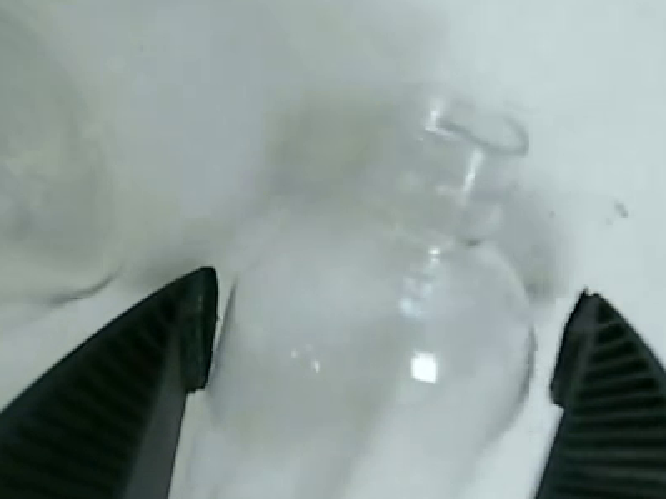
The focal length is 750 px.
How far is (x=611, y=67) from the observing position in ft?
0.373

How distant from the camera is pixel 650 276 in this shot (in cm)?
13.2

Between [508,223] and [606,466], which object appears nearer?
[606,466]

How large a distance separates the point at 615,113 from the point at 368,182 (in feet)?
0.123

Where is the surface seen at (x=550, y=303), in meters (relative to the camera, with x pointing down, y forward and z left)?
(0.009, 0.132, -0.036)

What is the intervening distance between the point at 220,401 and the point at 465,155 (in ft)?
0.197

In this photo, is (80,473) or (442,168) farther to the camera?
(442,168)

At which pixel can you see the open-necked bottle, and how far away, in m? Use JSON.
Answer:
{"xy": [363, 368], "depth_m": 0.133}

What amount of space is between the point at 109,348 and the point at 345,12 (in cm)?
5.9

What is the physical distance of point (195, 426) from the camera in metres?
0.137

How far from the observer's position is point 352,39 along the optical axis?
0.355 feet

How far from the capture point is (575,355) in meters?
0.113

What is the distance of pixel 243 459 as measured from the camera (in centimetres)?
14.1

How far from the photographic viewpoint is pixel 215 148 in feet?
0.377

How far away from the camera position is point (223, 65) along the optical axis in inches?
4.27

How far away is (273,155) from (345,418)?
5.1cm

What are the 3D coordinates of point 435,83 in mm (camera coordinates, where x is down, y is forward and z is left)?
(-24, 113, -15)
